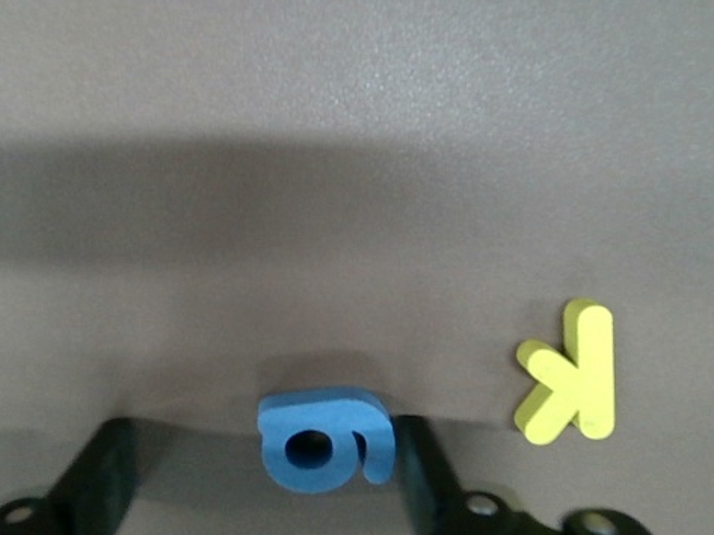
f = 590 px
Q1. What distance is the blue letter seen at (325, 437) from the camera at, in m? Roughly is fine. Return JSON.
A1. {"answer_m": 0.14}

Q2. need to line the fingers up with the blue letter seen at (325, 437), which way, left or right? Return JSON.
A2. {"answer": "right"}

